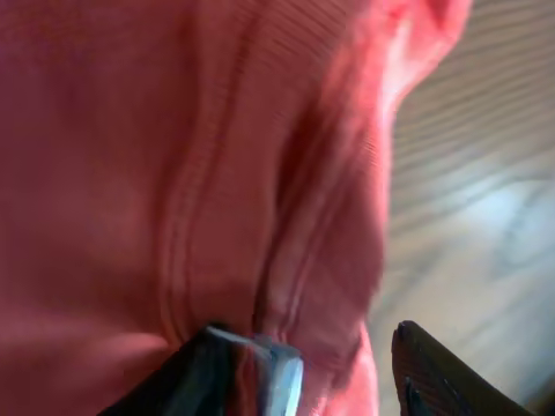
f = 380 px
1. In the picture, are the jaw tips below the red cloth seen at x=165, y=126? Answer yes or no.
yes
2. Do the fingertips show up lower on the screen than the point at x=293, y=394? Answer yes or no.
no
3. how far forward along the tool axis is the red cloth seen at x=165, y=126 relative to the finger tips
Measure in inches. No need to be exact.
about 1 inch
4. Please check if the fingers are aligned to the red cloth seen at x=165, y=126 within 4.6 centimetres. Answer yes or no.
no
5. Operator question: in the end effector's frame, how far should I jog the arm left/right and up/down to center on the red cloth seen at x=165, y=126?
3.6 centimetres to the left, then 4.9 centimetres up
